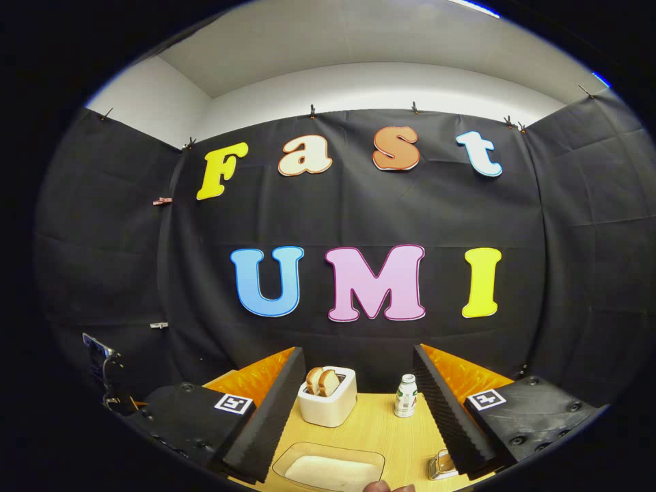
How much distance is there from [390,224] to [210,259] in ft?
2.550

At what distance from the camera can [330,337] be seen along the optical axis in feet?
2.582

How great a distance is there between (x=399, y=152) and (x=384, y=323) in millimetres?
815

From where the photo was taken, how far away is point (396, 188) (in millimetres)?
827

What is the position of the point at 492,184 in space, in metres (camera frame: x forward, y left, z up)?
(0.744, -0.713, 0.318)

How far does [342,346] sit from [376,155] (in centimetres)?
90.6

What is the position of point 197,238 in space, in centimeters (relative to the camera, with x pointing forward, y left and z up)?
(90.0, 60.8, 4.4)

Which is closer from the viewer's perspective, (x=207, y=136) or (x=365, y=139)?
(x=365, y=139)

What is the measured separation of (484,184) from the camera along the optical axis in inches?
29.60

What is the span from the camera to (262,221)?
2.940 feet

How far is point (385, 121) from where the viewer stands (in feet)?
2.999

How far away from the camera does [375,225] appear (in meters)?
0.816

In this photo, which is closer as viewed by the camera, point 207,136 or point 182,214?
point 182,214

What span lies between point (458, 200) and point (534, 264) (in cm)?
48.5

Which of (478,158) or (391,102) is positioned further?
(391,102)

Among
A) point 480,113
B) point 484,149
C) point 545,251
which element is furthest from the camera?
point 480,113

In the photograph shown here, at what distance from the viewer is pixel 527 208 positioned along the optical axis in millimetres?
685

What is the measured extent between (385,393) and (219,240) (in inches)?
39.89

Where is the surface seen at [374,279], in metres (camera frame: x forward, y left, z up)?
(0.783, -0.167, -0.137)

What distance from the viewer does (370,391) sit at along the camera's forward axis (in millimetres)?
708

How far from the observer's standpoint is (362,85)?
3.575ft

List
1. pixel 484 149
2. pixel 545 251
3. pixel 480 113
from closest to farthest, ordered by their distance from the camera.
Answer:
pixel 545 251, pixel 484 149, pixel 480 113

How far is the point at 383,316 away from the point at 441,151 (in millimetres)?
850
